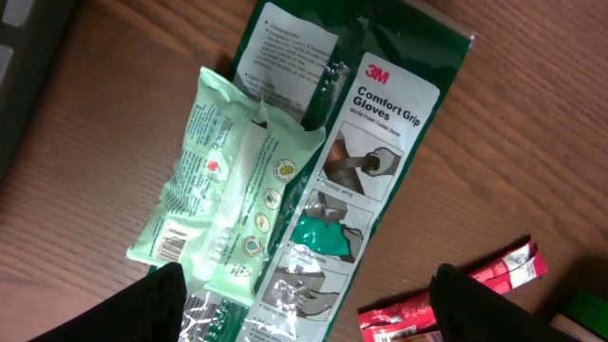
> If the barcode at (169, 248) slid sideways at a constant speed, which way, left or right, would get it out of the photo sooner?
left
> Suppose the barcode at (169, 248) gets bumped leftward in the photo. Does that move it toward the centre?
no
